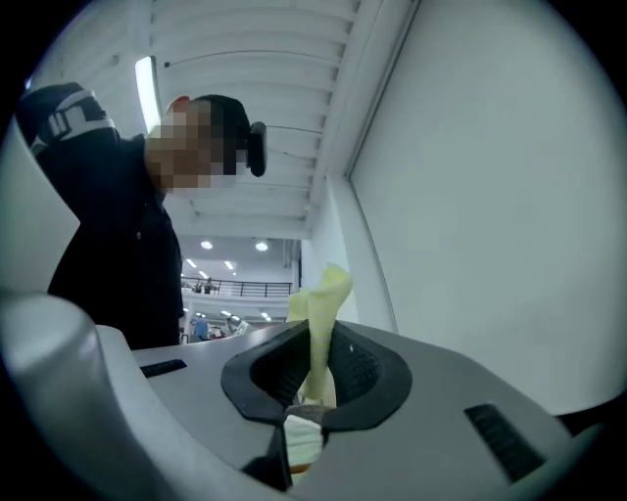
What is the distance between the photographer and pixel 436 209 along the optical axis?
0.507 meters

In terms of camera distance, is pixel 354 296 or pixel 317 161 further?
pixel 317 161

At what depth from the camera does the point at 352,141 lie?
3.759 ft

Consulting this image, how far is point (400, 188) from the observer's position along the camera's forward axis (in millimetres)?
722

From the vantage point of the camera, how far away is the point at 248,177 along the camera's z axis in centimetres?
165.4

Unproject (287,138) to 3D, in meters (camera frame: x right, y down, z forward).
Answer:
(-0.340, -1.151, 1.316)

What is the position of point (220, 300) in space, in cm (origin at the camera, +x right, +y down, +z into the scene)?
(-475.8, 251.1, 610.8)

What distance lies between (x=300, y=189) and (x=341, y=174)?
2.223 ft

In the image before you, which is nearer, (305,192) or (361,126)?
(361,126)

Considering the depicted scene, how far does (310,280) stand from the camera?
7.720 feet

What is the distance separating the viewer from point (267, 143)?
4.358ft

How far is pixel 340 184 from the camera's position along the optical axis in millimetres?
1339

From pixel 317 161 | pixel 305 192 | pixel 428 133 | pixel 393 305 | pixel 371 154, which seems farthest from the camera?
pixel 305 192

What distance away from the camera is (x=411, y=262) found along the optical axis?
64.2cm

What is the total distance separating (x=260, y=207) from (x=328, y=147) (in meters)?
1.358

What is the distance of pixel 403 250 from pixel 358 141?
1.054 metres

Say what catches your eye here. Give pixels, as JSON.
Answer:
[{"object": "cloth", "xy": [318, 313]}]

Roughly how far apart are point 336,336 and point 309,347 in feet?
0.074
